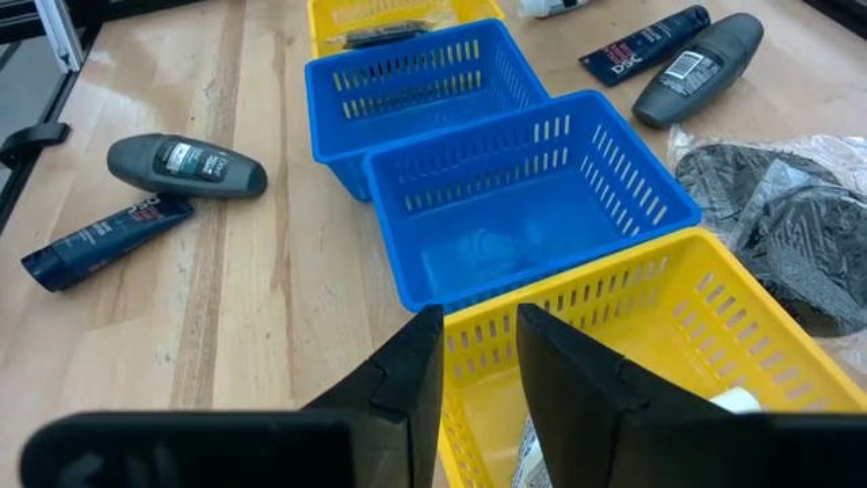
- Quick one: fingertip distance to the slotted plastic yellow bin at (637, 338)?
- Roughly 163 mm
